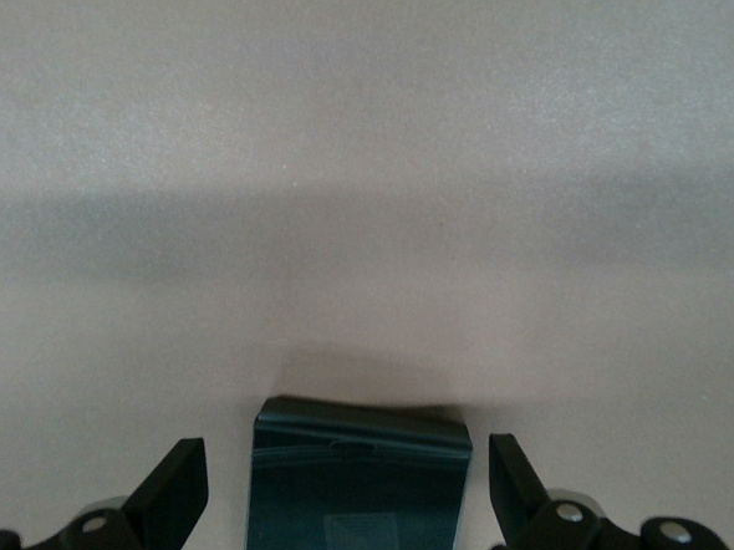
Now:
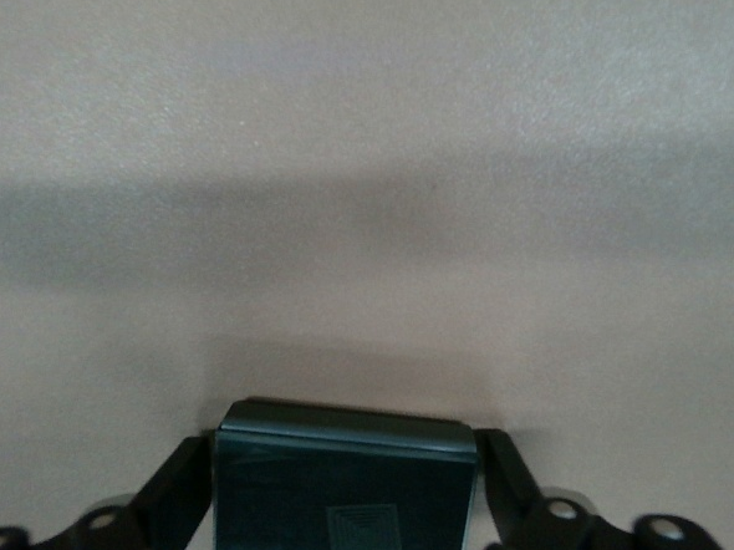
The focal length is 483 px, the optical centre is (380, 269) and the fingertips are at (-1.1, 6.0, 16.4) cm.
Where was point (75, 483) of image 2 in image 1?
[128, 463]
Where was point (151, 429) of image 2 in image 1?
[196, 419]
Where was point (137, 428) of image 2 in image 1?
[185, 417]
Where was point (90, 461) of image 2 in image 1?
[142, 444]
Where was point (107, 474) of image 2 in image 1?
[156, 456]
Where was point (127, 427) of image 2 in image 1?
[175, 416]
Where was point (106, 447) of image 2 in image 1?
[156, 433]
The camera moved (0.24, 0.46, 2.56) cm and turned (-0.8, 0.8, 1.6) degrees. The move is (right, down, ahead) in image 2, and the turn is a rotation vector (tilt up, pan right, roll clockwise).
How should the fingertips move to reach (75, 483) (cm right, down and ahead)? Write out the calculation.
Match in image 1: (128, 463)
Lens distortion: small
With the camera's turn undone = (128, 463) rotated by (0.8, -0.8, -1.6) degrees = (126, 464)
Disparity in x = 126 − 75 = 51 px
Pixels from centre = 126 − 380 = -254 px
Depth = (focal length × move right − pixels from centre × move ahead) ÷ disparity = (483 × 0.24 − (-254) × 2.56) ÷ 51 = (115.92 − (-650.24)) ÷ 51 = 766.16 ÷ 51 = 15.0 cm
Right of the camera = (x − centre x) × depth ÷ focal length = (75 − 380) × 15.0 ÷ 483 = -9.5 cm
Down from the camera = (y − centre y) × depth ÷ focal length = (483 − 269) × 15.0 ÷ 483 = 6.6 cm
Offset = (right, down, depth) − fingertips = (-9.5, 6.6, 15.0) − (-1.1, 6.0, 16.4) = (-8.4, 0.6, -1.4) cm
Between the fingers? no
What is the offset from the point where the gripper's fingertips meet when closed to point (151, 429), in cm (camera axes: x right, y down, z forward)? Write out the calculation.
Match in image 1: (196, 419)
Lens distortion: small
With the camera's turn undone = (196, 419) rotated by (0.8, -0.8, -1.6) degrees = (193, 418)
Disparity in x = 193 − 151 = 42 px
Pixels from centre = 193 − 380 = -187 px
Depth = (focal length × move right − pixels from centre × move ahead) ÷ disparity = (483 × 0.24 − (-187) × 2.56) ÷ 42 = (115.92 − (-478.72)) ÷ 42 = 594.64 ÷ 42 = 14.2 cm
Right of the camera = (x − centre x) × depth ÷ focal length = (151 − 380) × 14.2 ÷ 483 = -6.7 cm
Down from the camera = (y − centre y) × depth ÷ focal length = (429 − 269) × 14.2 ÷ 483 = 4.7 cm
Offset = (right, down, depth) − fingertips = (-6.7, 4.7, 14.2) − (-1.1, 6.0, 16.4) = (-5.6, -1.3, -2.2) cm
Between the fingers? no
